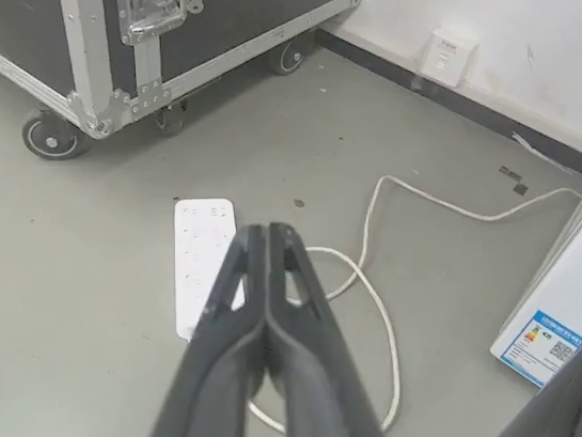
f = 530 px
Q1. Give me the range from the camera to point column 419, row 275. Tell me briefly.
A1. That's 82.6 cm.

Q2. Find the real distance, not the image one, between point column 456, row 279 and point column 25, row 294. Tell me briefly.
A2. Close to 63.8 cm.

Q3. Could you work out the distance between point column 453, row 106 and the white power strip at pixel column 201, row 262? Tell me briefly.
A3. roughly 73.0 cm

